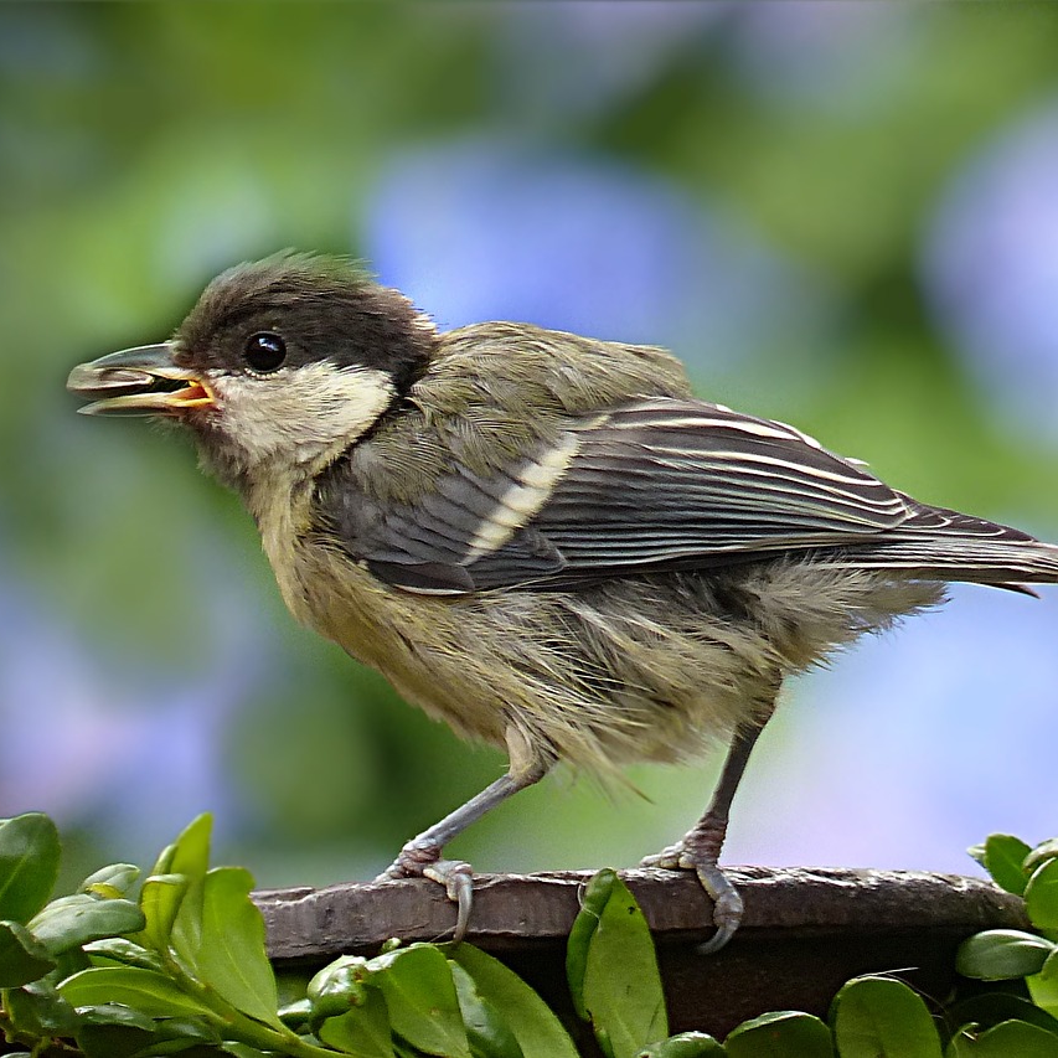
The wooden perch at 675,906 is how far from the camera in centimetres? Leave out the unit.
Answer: 24.9
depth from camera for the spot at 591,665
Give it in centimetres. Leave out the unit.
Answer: 31.1
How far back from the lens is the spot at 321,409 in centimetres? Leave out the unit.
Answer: 33.9
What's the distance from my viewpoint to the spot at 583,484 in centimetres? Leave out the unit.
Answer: 31.9
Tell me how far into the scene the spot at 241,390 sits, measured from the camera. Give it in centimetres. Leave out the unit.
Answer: 34.2
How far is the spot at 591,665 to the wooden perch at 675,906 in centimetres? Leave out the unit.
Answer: 6.6
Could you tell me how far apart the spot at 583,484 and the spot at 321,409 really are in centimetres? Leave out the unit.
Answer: 4.5
